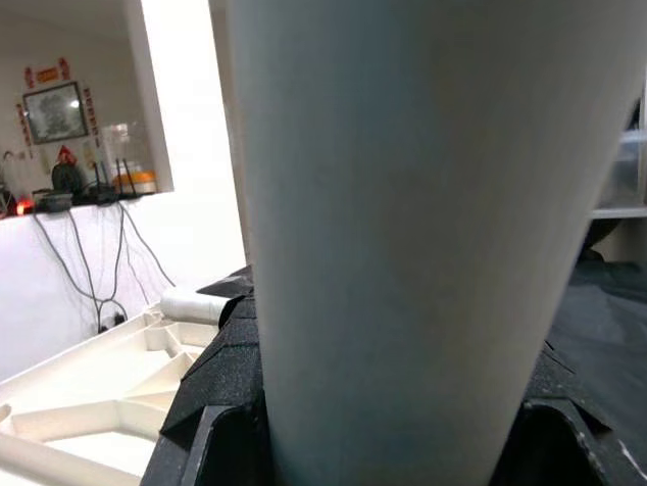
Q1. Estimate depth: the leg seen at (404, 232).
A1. ~4.7 cm

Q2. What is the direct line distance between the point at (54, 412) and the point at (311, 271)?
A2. ~49.2 cm

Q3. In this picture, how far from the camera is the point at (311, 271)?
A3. ~5.2 cm

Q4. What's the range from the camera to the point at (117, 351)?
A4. ~58.6 cm

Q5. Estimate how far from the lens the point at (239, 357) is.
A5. ~6.9 cm

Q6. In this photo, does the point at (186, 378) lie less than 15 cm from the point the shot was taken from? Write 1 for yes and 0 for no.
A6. 1

